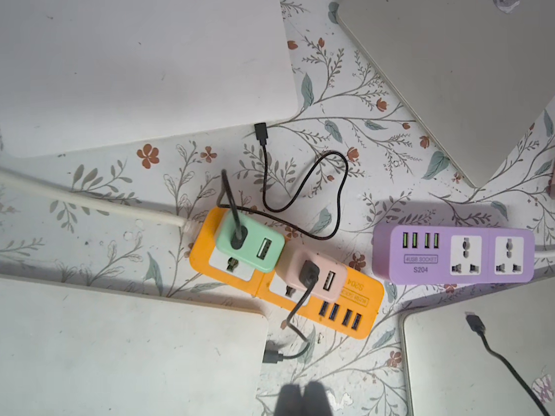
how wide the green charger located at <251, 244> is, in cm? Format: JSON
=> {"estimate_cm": 2.5}
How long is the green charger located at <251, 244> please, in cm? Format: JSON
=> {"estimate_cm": 4.1}
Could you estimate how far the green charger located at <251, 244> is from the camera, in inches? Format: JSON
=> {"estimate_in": 8.1}
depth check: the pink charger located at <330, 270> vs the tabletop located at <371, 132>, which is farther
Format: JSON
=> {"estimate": "tabletop"}
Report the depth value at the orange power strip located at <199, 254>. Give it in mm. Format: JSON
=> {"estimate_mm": 240}
